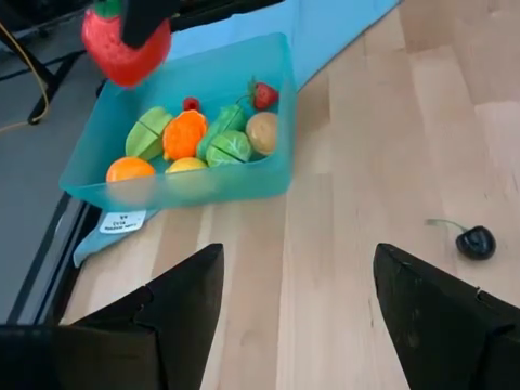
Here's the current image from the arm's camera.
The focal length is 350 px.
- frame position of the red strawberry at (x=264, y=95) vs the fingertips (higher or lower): higher
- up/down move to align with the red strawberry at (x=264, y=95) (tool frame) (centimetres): up by 2.9
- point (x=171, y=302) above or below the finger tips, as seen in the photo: below
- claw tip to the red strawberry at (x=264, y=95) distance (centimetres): 32.4
